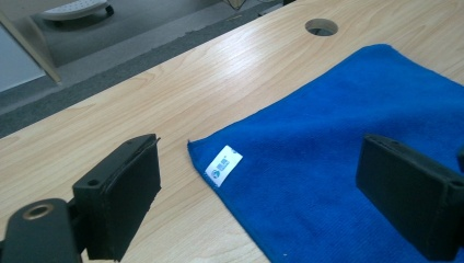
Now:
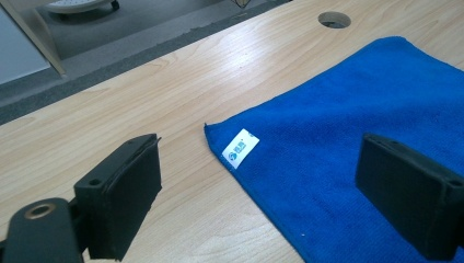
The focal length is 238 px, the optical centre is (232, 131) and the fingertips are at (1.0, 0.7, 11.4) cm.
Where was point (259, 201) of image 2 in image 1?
[242, 219]
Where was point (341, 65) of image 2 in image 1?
[327, 74]
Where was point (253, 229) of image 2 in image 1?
[235, 249]
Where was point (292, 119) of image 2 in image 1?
[276, 134]
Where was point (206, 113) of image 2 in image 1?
[190, 129]
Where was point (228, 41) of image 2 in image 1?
[214, 51]
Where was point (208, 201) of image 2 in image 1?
[191, 220]
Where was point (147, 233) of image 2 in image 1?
[128, 257]
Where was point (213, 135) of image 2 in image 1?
[197, 152]
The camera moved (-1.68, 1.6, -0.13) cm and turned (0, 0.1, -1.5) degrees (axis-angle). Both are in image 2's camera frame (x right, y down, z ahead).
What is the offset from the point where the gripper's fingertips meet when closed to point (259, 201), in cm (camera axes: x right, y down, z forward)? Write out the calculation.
In image 1: (242, 219)
Lens distortion: small
Corrected for the turn = (242, 219) rotated by (0, -0.1, 1.5) degrees = (239, 219)
Shift in x = 239 - 259 = -20 px
Pixels from centre = 239 - 232 = 7 px
Depth = (focal length * move right - pixels from centre * move ahead) / shift = (238 * (-1.68) - 7 * (-0.13)) / (-20) = (-399.84 - (-0.91)) / (-20) = -398.93 / (-20) = 19.9 cm
Right of the camera = (x - centre x) * depth / focal length = (259 - 232) * 19.9 / 238 = 2.3 cm
Down from the camera = (y - centre y) * depth / focal length = (201 - 131) * 19.9 / 238 = 5.9 cm
Offset = (right, down, depth) - fingertips = (2.3, 5.9, 19.9) - (1.0, 0.7, 11.4) = (1.3, 5.2, 8.5) cm
If I closed now, would that point be between the fingertips? no
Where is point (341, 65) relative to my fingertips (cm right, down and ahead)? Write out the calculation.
In image 1: (327, 74)
Lens distortion: small
Corrected for the turn = (327, 74) rotated by (0, -0.1, 1.5) degrees = (328, 77)
Shift in x = 328 - 341 = -13 px
Pixels from centre = 328 - 232 = 96 px
Depth = (focal length * move right - pixels from centre * move ahead) / shift = (238 * (-1.68) - 96 * (-0.13)) / (-13) = (-399.84 - (-12.48)) / (-13) = -387.36 / (-13) = 29.8 cm
Right of the camera ≈ 13.8 cm
Down from the camera ≈ -8.4 cm
Offset = (right, down, depth) - fingertips = (13.8, -8.4, 29.8) - (1.0, 0.7, 11.4) = (12.8, -9.1, 18.4) cm
If I closed now, would that point be between the fingertips? no
